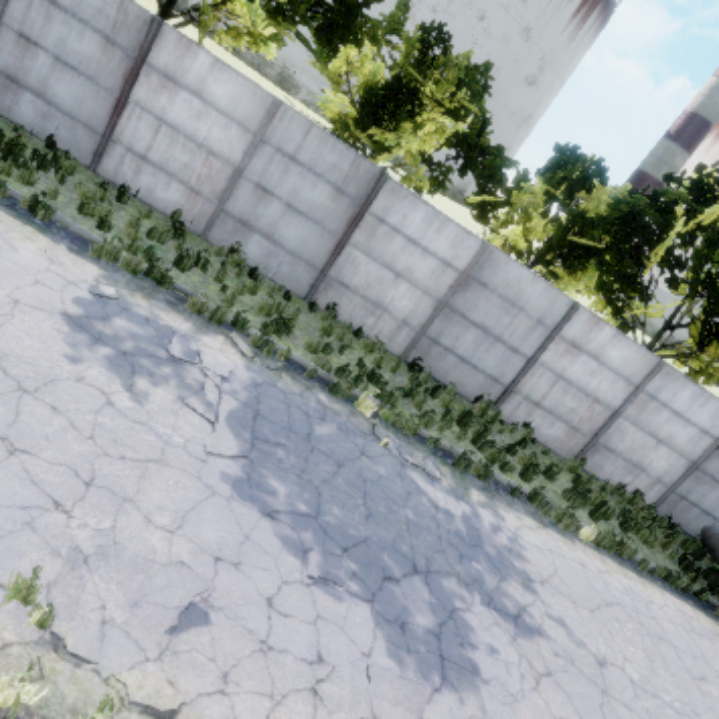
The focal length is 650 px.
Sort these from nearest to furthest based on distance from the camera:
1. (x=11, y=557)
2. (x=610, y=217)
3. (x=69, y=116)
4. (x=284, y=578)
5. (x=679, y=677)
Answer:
(x=11, y=557) < (x=284, y=578) < (x=679, y=677) < (x=69, y=116) < (x=610, y=217)

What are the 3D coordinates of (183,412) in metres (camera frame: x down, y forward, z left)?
(0.76, 9.28, 2.50)

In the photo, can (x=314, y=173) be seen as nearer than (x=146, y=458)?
No

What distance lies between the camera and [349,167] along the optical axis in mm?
15225

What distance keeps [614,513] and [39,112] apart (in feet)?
53.7

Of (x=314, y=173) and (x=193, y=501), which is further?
(x=314, y=173)

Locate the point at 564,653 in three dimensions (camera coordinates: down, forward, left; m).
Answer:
(4.47, 9.67, -3.12)

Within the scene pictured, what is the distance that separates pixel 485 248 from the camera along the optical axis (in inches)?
612

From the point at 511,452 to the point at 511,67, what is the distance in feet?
238

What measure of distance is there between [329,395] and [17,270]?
5.66m

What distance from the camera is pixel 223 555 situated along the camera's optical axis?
7.34 meters

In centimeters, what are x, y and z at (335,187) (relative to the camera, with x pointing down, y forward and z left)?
(-404, 1540, 56)

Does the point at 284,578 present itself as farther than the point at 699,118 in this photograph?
No

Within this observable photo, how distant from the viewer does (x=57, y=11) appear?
46.2 ft

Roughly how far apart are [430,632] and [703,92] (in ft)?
257

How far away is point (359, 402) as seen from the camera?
41.9 feet

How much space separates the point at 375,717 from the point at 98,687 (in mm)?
2853

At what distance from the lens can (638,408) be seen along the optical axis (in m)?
17.3

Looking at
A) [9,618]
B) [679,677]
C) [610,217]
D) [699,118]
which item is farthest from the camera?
[699,118]

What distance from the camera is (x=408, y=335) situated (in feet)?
54.7

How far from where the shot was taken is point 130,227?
45.1 feet

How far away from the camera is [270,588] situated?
7.33 metres

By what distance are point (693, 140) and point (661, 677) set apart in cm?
7361
